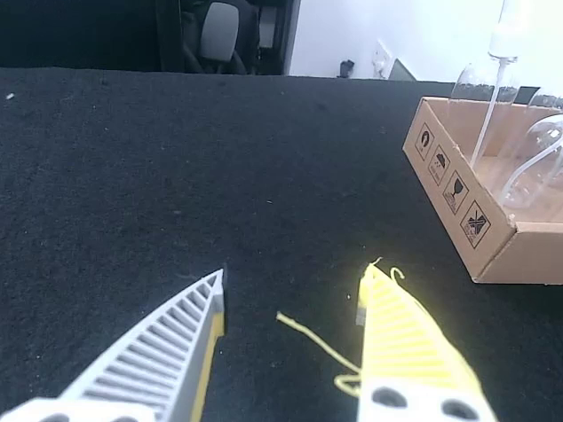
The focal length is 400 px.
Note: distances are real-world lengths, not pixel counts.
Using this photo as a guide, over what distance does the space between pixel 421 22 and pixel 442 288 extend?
1.270 m

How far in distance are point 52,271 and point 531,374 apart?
0.300 m

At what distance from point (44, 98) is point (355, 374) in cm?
38.2

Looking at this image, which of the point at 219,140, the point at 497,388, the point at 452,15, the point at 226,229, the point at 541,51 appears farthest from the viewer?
the point at 452,15

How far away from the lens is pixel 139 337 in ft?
0.309

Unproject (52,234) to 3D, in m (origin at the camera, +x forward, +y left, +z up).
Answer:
(0.275, 0.158, -0.016)

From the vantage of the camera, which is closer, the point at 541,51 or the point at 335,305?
the point at 335,305

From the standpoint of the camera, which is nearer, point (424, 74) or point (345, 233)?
point (345, 233)

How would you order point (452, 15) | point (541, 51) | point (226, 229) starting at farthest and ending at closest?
point (452, 15)
point (541, 51)
point (226, 229)

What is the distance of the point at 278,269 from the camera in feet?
0.909

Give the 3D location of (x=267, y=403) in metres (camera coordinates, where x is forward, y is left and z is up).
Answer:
(0.214, 0.007, -0.101)

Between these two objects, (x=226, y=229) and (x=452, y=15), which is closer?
(x=226, y=229)

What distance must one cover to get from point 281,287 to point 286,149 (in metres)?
0.158

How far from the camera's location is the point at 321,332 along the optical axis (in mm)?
246

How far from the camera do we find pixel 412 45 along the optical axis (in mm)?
1372

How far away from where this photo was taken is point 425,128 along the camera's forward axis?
1.212 ft

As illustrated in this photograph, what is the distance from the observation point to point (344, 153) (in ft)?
1.272

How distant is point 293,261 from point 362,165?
0.458 feet

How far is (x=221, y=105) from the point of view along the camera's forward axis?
42.6 centimetres

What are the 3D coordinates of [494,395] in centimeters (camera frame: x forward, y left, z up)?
(23.5, -12.1, -10.6)

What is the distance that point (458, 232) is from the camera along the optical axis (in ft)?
1.017

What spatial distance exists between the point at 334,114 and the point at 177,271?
0.258 meters

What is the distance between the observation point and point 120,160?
1.116ft
